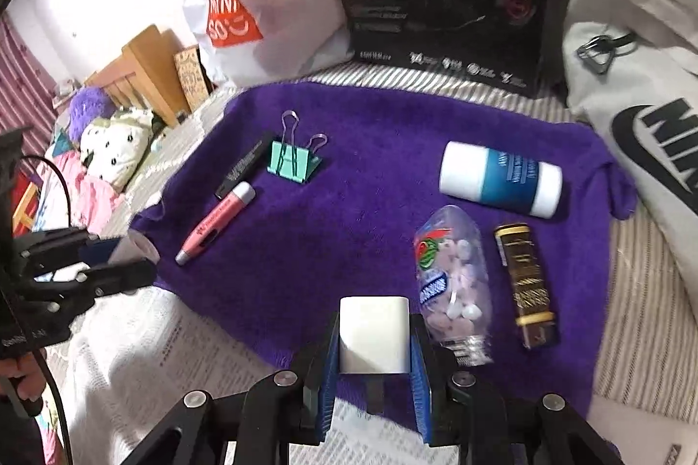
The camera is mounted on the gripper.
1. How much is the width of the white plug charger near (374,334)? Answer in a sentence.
The estimated width of the white plug charger near (374,334) is 25 millimeters.
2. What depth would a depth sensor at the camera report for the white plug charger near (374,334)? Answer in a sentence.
Relative to the camera, the white plug charger near (374,334) sits at a depth of 103 millimeters.
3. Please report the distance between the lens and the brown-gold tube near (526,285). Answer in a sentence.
The distance from the camera to the brown-gold tube near (526,285) comes out to 152 millimeters.
